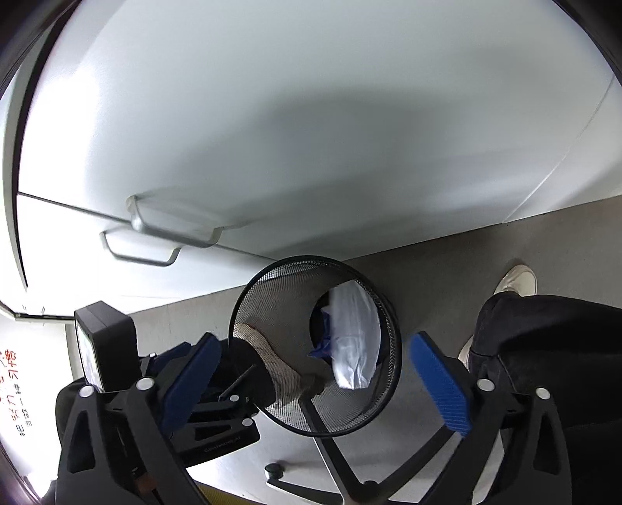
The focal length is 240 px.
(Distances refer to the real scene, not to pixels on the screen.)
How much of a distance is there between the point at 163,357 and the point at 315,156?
235 mm

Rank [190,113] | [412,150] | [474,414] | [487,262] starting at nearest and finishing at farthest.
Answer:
[474,414] → [190,113] → [412,150] → [487,262]

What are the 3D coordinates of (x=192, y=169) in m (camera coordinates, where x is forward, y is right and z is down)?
(0.123, -0.074, -0.060)

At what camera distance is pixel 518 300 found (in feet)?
0.809

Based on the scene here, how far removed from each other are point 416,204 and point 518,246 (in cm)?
39.3

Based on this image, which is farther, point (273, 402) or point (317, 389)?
point (317, 389)

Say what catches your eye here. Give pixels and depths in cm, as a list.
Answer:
- wrapper (325, 342): 48.6 cm
- tissue (356, 338): 40.8 cm

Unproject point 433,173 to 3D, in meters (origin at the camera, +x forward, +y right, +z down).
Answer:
(0.173, 0.101, -0.080)

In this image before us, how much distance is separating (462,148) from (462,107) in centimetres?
5.0

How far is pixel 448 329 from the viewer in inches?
17.98

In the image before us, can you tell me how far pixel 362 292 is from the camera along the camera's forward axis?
1.375 feet

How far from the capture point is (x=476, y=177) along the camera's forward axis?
0.182 metres

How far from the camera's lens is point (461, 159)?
15.0 centimetres

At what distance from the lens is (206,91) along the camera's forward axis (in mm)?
71

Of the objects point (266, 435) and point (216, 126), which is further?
point (266, 435)

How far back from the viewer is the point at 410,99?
0.300ft

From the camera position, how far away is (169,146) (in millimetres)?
97

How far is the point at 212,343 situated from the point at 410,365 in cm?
49.9
